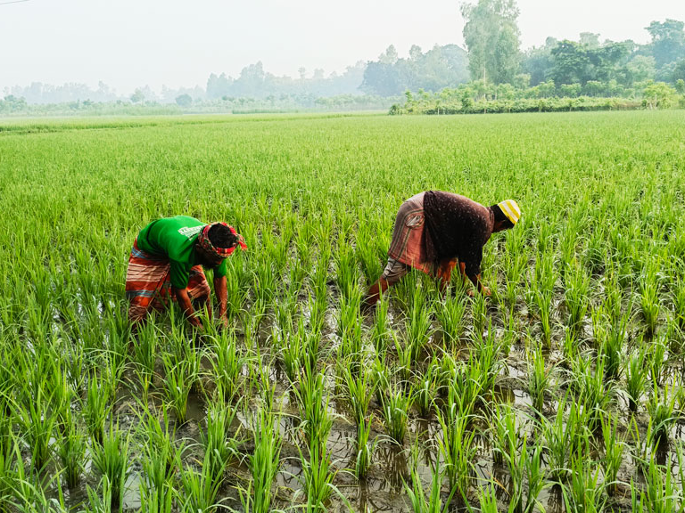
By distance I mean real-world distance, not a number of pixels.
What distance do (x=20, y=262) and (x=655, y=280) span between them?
410 centimetres

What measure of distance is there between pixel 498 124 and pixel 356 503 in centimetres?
2091

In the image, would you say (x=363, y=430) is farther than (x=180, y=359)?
No

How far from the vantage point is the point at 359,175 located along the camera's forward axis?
7.39 metres

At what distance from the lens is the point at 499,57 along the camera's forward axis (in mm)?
61077

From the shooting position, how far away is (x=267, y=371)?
2.44 m

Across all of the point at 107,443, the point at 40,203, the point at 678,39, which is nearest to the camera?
the point at 107,443

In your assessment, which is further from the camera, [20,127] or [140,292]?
[20,127]

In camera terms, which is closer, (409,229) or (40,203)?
(409,229)

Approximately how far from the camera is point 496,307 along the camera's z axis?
3210 mm

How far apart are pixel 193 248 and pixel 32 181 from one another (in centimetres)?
600

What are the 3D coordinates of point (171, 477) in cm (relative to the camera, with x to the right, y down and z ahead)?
(-54, 70, 166)

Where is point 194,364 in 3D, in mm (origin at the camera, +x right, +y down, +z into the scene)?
(-643, 475, 2285)

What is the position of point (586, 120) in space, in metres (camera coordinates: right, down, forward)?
(10.22, -5.69, 20.97)

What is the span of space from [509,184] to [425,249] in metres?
3.28

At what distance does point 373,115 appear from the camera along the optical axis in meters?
44.5

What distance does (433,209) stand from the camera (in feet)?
9.99

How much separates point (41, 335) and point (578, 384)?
96.5 inches

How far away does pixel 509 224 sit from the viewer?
301 centimetres

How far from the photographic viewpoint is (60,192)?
6.34 metres

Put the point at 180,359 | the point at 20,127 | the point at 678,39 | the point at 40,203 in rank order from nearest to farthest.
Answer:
the point at 180,359 < the point at 40,203 < the point at 20,127 < the point at 678,39

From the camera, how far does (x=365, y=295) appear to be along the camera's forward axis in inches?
135

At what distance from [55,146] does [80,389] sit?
42.5ft
